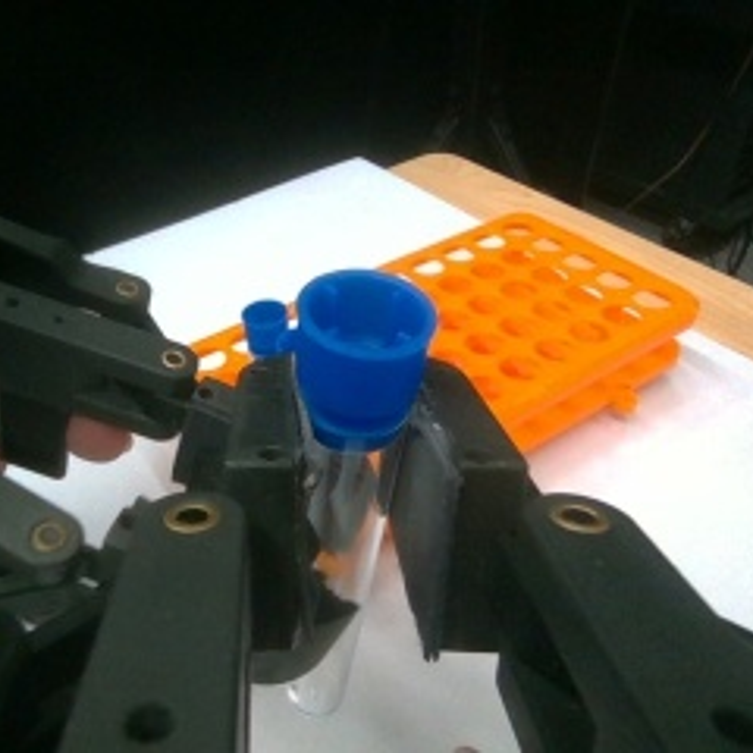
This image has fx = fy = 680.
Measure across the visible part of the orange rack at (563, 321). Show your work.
Physical size ≈ 13.2 cm
Edge pixels: (473, 229), (635, 404)
Size in pixels = sqrt((635 - 473)^2 + (404 - 229)^2) = 238 px
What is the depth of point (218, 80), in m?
1.142
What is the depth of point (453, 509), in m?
0.072
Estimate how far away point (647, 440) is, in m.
0.328
